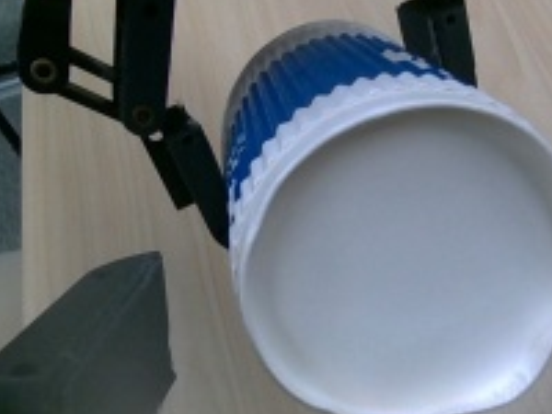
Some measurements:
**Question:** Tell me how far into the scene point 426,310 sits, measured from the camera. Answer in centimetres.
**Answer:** Around 10.1 centimetres.

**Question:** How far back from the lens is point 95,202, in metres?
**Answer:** I'd say 0.300 metres.

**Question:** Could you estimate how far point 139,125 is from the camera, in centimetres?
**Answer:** 14.4 centimetres from the camera.

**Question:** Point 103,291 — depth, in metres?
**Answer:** Estimated at 0.087 metres.

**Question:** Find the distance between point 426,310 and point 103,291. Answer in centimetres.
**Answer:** Looks like 5.2 centimetres.

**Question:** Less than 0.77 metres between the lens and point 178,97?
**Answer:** Yes

